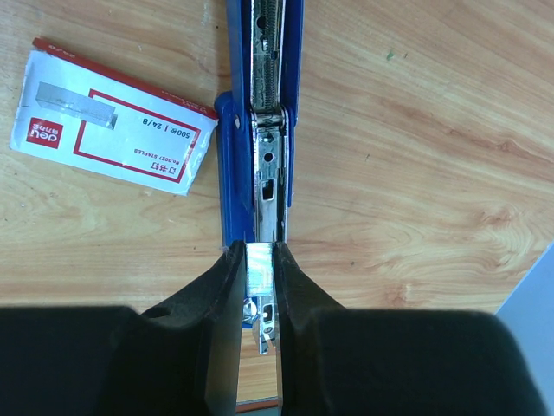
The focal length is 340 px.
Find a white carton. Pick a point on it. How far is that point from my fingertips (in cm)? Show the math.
Where the fingertips would meet: at (259, 250), depth ≈ 14.9 cm
White carton: at (87, 116), depth ≈ 12.4 cm
Ahead = object depth - fingertip depth = 12.4 - 14.9 = -2.5 cm
Right of the fingertips ≈ -6.3 cm
Down from the fingertips ≈ -5.3 cm
Straight-line distance = √(ahead² + right² + down²) = √((-2.5)² + (-6.3)² + (-5.3)²) = 8.6 cm
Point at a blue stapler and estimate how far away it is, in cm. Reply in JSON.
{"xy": [258, 112], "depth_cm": 13.2}
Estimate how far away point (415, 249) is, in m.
0.255
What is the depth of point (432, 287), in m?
0.292
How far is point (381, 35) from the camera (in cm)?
15.9
